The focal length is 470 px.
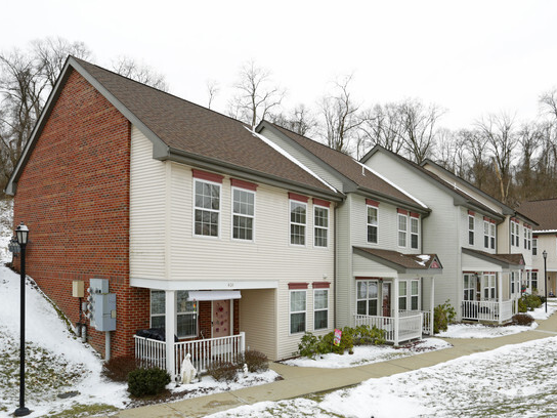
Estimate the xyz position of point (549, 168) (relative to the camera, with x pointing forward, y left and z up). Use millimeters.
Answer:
(59936, -34487, 5150)

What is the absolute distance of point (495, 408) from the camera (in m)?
9.91

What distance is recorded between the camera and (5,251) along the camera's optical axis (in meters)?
23.3

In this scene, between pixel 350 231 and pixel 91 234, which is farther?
pixel 350 231

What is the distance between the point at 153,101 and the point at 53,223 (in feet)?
17.4

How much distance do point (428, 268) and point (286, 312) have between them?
690 centimetres

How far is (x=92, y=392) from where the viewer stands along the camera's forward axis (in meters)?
11.1

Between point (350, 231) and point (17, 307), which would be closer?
point (17, 307)

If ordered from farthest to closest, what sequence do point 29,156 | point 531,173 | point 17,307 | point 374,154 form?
1. point 531,173
2. point 374,154
3. point 29,156
4. point 17,307

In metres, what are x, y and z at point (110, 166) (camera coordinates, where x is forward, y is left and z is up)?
(13.63, 4.87, 1.23)

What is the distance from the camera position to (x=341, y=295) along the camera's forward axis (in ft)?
59.7

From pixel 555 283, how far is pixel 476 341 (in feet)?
93.1

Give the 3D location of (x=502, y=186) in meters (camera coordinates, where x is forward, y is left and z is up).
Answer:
(55.75, -26.50, 2.61)

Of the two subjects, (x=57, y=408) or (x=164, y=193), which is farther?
(x=164, y=193)

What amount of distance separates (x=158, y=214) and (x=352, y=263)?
8721mm

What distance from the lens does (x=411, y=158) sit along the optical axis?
5562cm

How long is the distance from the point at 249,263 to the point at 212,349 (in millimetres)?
2925

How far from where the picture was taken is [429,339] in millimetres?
18969

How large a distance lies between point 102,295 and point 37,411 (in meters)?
3.37

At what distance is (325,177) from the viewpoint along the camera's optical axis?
19.2m

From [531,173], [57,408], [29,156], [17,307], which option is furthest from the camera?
[531,173]

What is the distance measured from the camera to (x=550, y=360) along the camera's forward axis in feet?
48.9

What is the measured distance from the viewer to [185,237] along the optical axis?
12.3 meters
